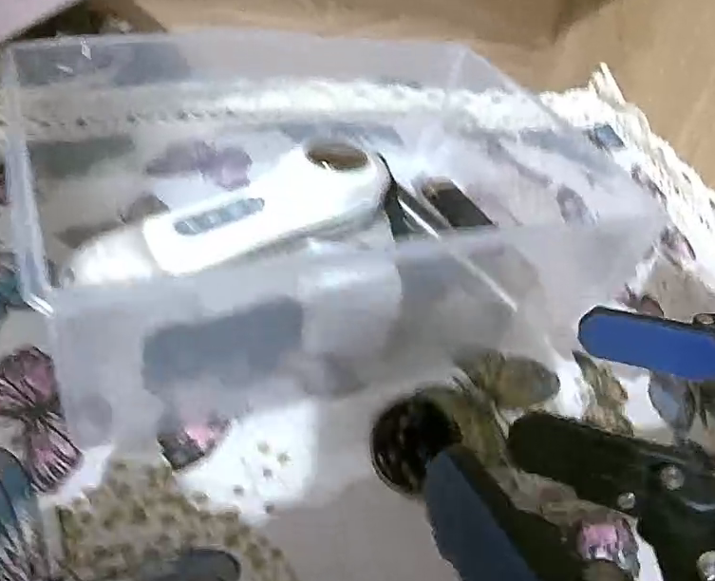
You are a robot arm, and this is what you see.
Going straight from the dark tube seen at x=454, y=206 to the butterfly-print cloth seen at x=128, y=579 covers 0.248 m.
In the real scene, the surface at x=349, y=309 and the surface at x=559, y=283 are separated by 0.107 m, point to point.
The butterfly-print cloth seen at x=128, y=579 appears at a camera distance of 0.140 m.
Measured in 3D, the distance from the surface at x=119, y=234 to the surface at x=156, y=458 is 0.089 m.
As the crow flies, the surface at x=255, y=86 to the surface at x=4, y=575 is 0.268 m.
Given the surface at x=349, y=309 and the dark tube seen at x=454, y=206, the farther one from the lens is the dark tube seen at x=454, y=206.
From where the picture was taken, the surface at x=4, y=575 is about 0.125 m away.
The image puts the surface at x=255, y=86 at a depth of 0.306 m.
